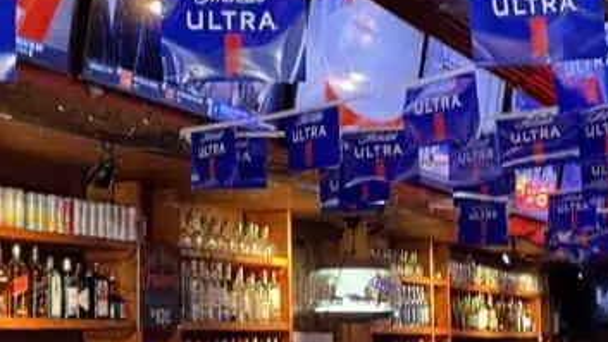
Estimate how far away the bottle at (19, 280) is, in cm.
538.2
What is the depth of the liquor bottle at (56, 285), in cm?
581.5
